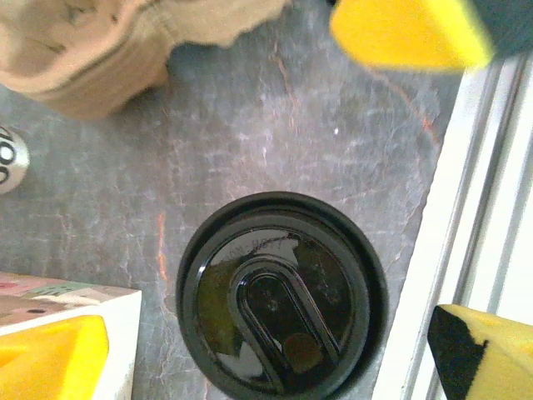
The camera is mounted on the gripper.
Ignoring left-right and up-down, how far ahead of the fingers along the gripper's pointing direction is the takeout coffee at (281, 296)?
Roughly 1.1 inches.

